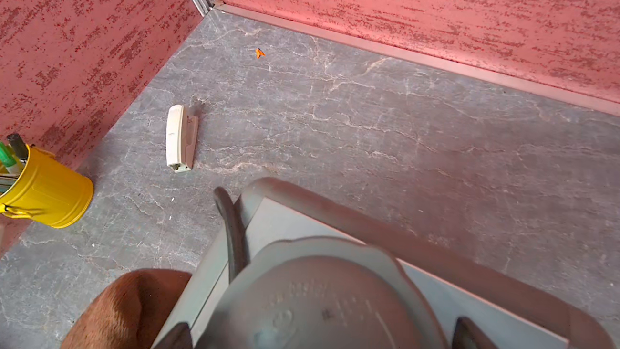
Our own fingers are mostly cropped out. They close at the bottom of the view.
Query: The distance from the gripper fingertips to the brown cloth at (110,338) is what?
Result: 118 mm
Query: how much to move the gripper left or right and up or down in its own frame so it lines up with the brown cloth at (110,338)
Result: 99 mm left; 52 mm down
